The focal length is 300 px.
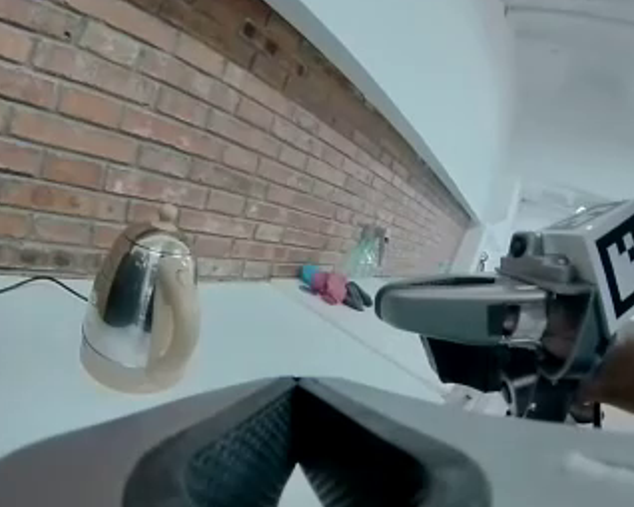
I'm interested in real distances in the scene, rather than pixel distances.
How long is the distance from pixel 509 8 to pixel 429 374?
8.457 ft

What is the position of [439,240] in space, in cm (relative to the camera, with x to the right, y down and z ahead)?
(103.9, -9.9, 247.6)

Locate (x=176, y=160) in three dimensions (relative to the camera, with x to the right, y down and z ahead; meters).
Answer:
(-0.305, -0.199, 0.591)

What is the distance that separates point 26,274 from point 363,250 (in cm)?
97.5

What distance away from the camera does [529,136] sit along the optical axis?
2.99m

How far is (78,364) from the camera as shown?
1.096 feet

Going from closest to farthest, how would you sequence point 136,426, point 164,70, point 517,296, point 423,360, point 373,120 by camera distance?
point 136,426 → point 517,296 → point 164,70 → point 423,360 → point 373,120

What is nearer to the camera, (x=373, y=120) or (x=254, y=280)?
(x=254, y=280)

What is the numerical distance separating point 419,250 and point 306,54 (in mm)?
1670

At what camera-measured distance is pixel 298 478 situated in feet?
1.10

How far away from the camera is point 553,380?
0.17 m

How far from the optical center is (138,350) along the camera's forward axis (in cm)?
33.4

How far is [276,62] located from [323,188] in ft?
1.49

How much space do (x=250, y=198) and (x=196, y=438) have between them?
77.0 centimetres

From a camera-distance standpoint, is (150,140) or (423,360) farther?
(423,360)

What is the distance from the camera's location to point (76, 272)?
19.98 inches

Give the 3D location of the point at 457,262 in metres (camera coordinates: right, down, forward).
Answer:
(1.605, 0.119, 3.315)

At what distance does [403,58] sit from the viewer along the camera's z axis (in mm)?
860

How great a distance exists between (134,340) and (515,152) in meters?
3.95

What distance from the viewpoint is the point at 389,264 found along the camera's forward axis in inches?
69.60

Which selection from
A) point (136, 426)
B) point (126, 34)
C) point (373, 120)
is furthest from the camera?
point (373, 120)

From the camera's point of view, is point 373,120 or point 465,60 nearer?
point 373,120

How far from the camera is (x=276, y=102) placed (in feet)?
2.40
